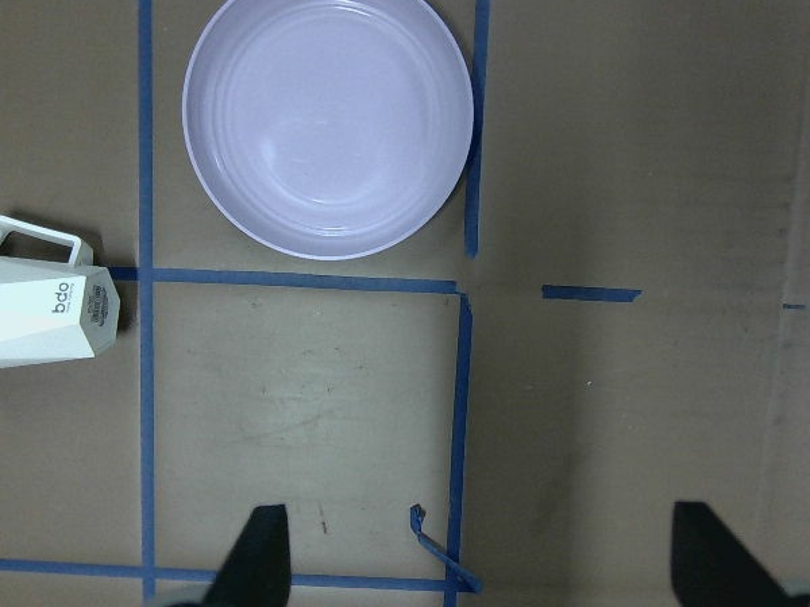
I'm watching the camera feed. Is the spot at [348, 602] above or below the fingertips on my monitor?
Below
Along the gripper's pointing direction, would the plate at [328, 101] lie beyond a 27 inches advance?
No
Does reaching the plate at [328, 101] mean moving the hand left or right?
left
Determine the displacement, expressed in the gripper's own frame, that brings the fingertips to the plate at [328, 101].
3.5 inches left, 6.2 inches up and 12.0 inches forward
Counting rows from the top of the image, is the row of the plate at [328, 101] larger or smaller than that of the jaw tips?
Smaller
